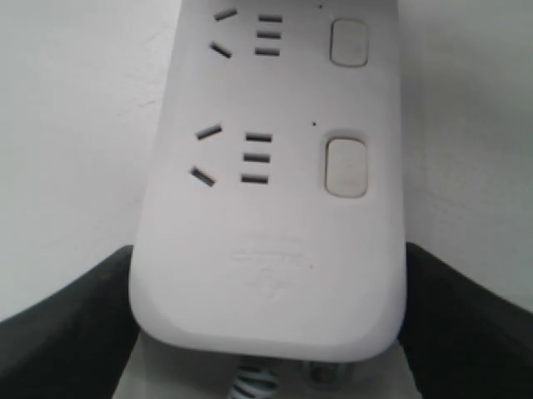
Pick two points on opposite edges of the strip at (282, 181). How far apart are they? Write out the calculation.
Physical size: about 6.6 cm
Endpoints: (148, 181), (401, 181)
Apparent size = 401 - 148 = 253 px
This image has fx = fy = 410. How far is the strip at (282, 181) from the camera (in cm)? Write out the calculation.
Distance from the camera = focal length * physical size / apparent size = 410 * 6.6 / 253 = 10.7 cm
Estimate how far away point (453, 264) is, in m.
0.136
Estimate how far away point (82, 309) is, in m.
0.086
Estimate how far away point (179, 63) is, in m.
0.119
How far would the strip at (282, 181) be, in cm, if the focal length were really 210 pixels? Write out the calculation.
Distance from the camera = focal length * physical size / apparent size = 210 * 6.6 / 253 = 5.5 cm
